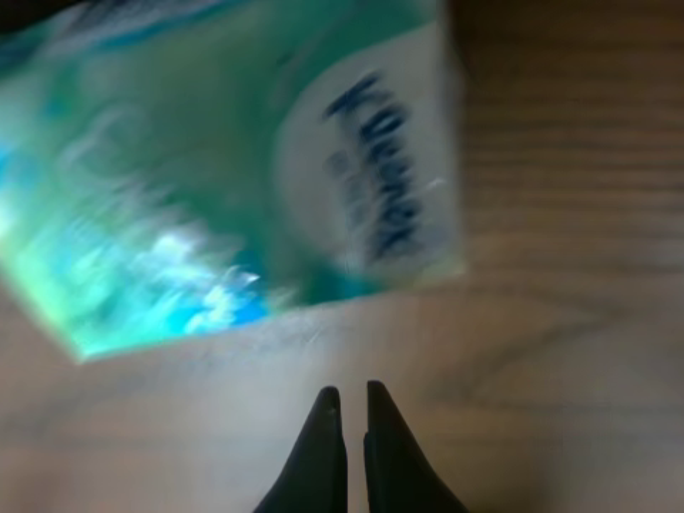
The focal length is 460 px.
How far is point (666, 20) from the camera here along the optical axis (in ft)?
0.27

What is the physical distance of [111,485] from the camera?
17.3cm

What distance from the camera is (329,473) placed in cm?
6.3

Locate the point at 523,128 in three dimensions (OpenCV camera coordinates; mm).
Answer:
(37, -26, 93)

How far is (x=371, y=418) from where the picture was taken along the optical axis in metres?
0.08

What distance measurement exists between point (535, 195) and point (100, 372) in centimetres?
12.4

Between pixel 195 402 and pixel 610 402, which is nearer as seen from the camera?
pixel 195 402

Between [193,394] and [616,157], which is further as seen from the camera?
[193,394]

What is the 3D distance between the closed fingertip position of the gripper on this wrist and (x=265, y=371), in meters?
0.05

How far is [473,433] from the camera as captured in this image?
172mm

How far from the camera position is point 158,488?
0.583 feet

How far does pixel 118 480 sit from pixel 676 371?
0.668ft

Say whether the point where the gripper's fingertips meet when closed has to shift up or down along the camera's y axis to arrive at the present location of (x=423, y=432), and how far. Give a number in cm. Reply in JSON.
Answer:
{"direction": "down", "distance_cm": 2.9}

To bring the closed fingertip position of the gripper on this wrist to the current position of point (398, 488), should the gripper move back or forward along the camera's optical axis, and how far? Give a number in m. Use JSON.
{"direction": "back", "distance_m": 0.036}

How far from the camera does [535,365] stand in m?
0.15

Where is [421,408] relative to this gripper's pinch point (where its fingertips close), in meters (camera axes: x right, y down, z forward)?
(0.027, 0.017, 0.063)

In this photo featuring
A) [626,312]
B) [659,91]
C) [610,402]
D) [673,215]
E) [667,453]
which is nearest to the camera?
[659,91]

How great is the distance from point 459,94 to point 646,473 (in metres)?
0.22

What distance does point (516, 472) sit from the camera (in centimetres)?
19.8

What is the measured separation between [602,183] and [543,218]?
1.4 centimetres

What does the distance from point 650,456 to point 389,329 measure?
156 millimetres

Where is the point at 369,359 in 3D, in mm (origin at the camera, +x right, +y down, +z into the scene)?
(8, 31, 138)

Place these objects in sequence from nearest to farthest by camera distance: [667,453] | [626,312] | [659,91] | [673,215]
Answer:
[659,91] < [673,215] < [626,312] < [667,453]

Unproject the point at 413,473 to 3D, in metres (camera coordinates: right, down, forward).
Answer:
(0.010, 0.029, 0.062)

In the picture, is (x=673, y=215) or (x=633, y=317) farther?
(x=633, y=317)

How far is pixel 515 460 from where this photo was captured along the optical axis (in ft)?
0.62

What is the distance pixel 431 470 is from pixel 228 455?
123 millimetres
